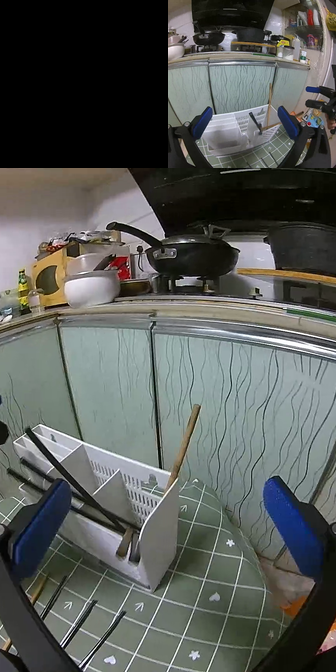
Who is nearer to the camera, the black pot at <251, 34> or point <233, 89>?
Point <233, 89>.
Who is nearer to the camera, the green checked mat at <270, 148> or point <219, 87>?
The green checked mat at <270, 148>.
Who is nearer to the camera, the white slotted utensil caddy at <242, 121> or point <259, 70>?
The white slotted utensil caddy at <242, 121>.
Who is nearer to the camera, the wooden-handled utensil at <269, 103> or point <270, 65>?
The wooden-handled utensil at <269, 103>.
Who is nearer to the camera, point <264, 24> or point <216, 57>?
Point <216, 57>.
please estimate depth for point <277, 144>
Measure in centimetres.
28 cm.
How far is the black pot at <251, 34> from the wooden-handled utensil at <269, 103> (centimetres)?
61 cm.
